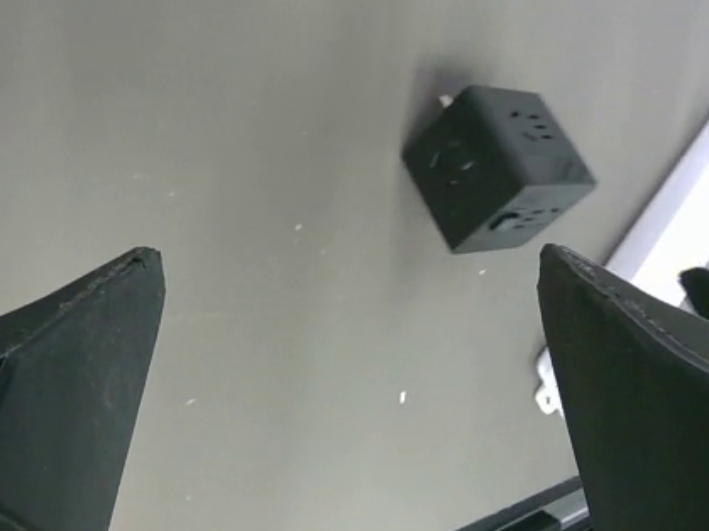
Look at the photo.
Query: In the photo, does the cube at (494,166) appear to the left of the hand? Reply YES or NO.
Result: NO
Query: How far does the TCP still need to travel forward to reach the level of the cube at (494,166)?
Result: ~0.112 metres
